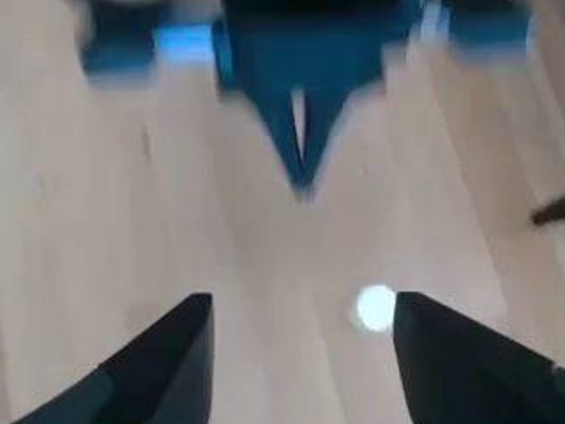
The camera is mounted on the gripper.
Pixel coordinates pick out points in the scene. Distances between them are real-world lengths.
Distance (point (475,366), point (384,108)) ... 42 cm.
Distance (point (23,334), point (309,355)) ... 22 cm.
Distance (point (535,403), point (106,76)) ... 21 cm.
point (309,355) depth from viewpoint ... 42 cm.
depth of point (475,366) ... 8 cm.
